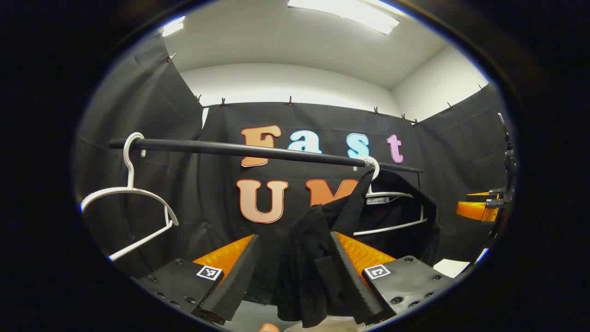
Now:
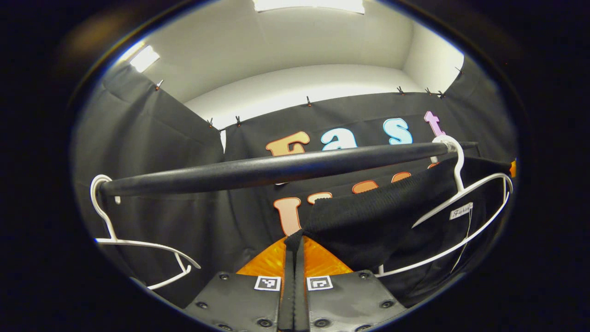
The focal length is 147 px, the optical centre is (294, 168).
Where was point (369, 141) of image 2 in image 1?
[331, 148]
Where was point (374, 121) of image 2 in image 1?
[341, 132]
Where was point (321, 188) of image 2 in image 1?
[280, 177]
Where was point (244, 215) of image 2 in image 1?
[208, 189]
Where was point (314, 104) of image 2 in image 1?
[294, 105]
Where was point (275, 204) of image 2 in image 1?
[238, 183]
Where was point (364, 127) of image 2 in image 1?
[330, 135]
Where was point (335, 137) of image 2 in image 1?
[303, 137]
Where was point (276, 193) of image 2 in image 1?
[241, 174]
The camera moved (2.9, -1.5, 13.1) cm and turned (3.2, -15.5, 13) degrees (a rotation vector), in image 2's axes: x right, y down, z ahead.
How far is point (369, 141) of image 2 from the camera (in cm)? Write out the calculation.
In image 1: (331, 148)
Lens distortion: too large to triangulate
Estimated depth ≈ 76.9 cm
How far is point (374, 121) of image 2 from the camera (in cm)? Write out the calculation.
In image 1: (341, 132)
Lens distortion: too large to triangulate
Estimated depth ≈ 82.0 cm
